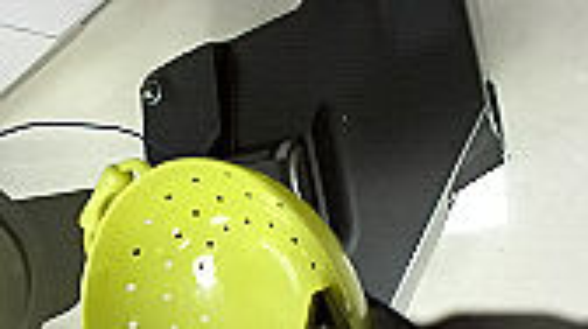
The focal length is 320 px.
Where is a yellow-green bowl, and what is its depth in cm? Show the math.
Location: (211, 253)
Endpoints: (85, 243), (337, 243)
Span in the image = 337 − 85 = 252 px
Real span ≈ 11.8 cm
Distance = focal length × real span / span in the image = 320 × 11.8 / 252 = 15.0 cm
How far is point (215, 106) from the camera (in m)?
0.605
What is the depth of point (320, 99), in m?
0.476
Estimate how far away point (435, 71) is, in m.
0.408
